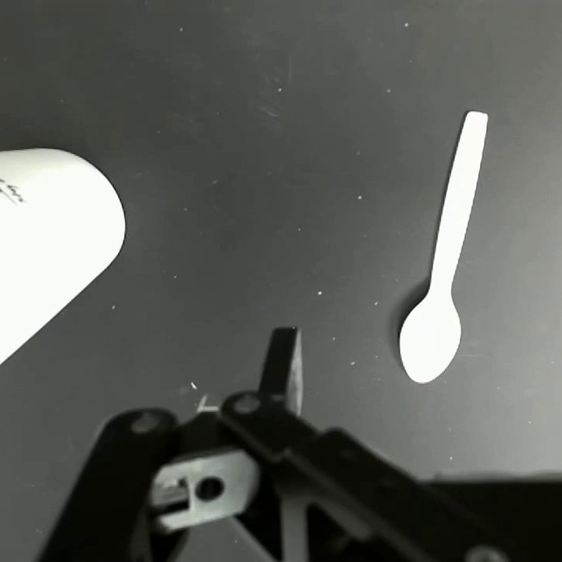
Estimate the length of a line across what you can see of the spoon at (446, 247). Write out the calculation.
Physical size ≈ 14.6 cm
Edges: (420, 382), (474, 112)
Apparent size = √((474 - 420)² + (382 - 112)²) = 275 px
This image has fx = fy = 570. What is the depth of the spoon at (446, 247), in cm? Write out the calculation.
Depth = focal length × physical size / apparent size = 570 × 14.6 / 275 = 30.3 cm
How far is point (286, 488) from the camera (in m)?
0.10
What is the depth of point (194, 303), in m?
0.31
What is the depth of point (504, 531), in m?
0.08
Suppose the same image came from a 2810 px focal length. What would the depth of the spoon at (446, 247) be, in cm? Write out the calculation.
Depth = focal length × physical size / apparent size = 2810 × 14.6 / 275 = 149.2 cm
